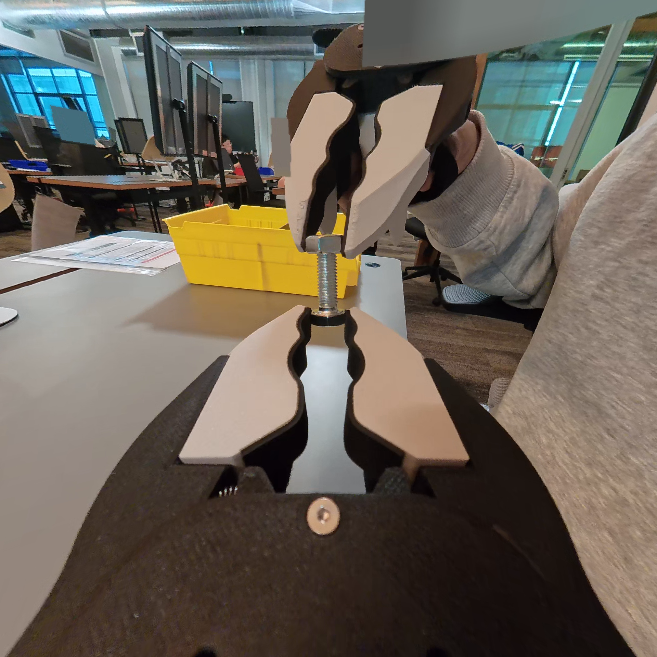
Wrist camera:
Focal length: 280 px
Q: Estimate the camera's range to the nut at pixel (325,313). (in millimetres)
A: Depth: 130 mm.
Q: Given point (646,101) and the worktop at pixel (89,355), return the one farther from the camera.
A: That's point (646,101).
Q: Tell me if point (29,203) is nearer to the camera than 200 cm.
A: Nope.
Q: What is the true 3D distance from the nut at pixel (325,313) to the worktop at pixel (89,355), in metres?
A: About 0.301 m apart.
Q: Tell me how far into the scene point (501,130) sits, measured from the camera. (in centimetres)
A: Approximately 475.9 cm.
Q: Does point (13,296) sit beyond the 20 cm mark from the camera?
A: Yep.
